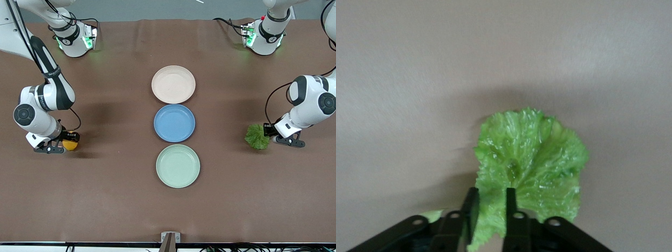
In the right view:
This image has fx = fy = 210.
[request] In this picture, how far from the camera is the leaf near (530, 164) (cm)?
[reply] ~18.1 cm.
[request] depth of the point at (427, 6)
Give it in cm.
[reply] ~17.0 cm.
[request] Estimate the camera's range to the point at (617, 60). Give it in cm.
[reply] ~20.0 cm.
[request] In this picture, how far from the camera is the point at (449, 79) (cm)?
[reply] ~17.9 cm.
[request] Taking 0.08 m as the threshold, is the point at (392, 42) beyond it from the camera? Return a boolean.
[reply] True
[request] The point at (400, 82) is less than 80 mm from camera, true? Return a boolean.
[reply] False
